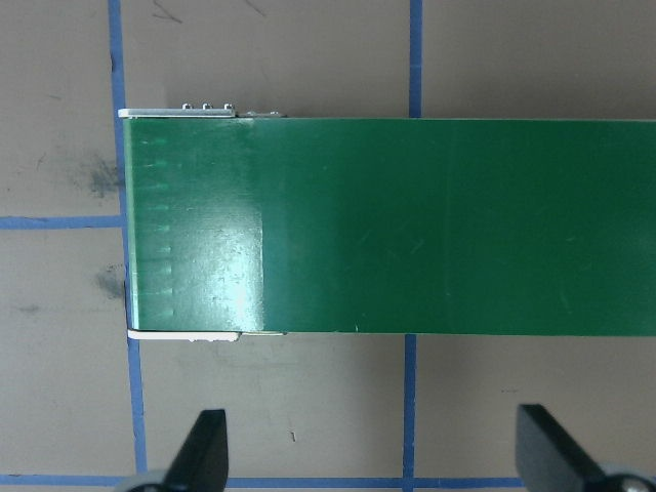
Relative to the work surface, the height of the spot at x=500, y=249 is 0.069 m.
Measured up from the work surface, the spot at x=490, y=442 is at 0.000 m.
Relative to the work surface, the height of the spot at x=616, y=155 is 0.067 m.
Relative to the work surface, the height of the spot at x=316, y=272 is 0.069 m.
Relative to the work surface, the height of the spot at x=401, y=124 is 0.068 m.
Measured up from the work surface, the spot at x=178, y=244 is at 0.069 m.
